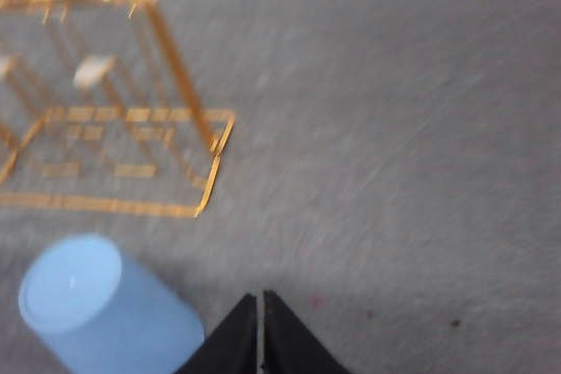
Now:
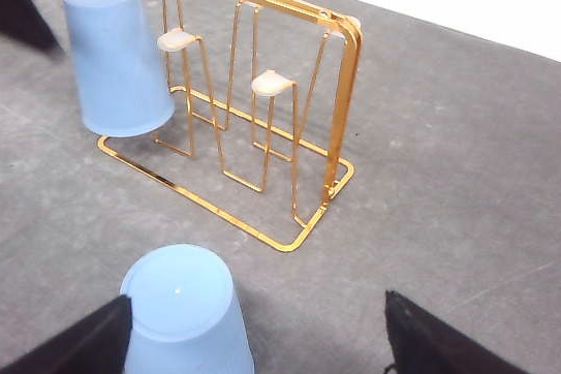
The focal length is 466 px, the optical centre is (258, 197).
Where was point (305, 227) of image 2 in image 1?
[206, 186]
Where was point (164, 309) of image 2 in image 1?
[68, 298]
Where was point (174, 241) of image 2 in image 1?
hidden
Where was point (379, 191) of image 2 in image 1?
[262, 126]
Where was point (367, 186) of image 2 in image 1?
[250, 127]
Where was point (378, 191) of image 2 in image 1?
[261, 127]
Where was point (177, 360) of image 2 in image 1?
[99, 336]
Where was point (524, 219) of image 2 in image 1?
[391, 95]
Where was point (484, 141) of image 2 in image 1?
[337, 45]
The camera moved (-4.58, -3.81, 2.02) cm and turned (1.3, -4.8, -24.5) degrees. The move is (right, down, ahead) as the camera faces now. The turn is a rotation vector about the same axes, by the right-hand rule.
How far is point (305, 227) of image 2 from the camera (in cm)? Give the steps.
Match in image 1: (206, 186)
Lens distortion: small
Corrected for the turn = (206, 186) rotated by (-1.3, 4.8, 24.5) degrees = (251, 184)
Disparity in x = 251 - 305 = -54 px
Pixels from centre = 251 - 258 = -7 px
Depth = (focal length * move right - pixels from centre * move ahead) / disparity = (466 * (-4.58) - (-7) * 2.02) / (-54) = (-2134.28 - (-14.14)) / (-54) = -2120.14 / (-54) = 39.3 cm
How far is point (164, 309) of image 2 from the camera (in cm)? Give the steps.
Match in image 1: (68, 298)
Lens distortion: small
Corrected for the turn = (68, 298) rotated by (-1.3, 4.8, 24.5) degrees = (85, 228)
Disparity in y = 228 - 309 = -81 px
Pixels from centre = 228 - 197 = 31 px
Depth = (focal length * move down - pixels from centre * move ahead) / disparity = (466 * (-3.81) - 31 * 2.02) / (-81) = (-1775.46 - 62.62) / (-81) = -1838.08 / (-81) = 22.7 cm
